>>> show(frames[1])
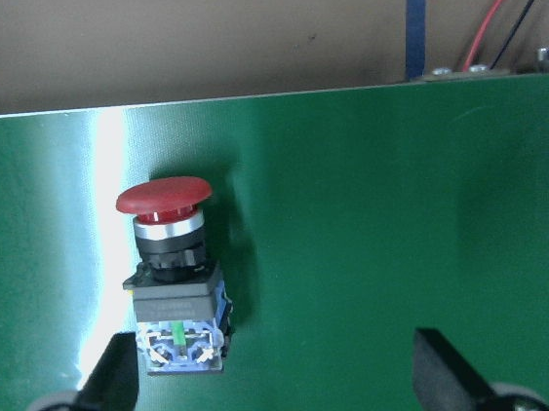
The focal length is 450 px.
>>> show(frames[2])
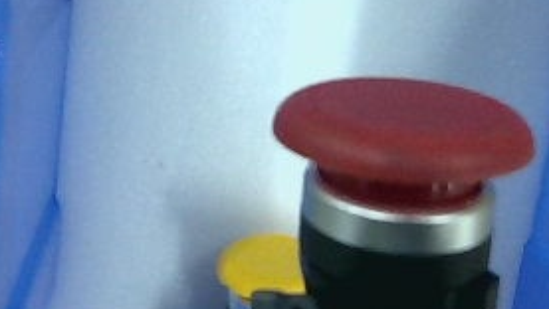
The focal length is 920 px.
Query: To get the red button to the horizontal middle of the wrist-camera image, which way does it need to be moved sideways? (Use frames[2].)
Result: Left.
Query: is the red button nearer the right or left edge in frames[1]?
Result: Left.
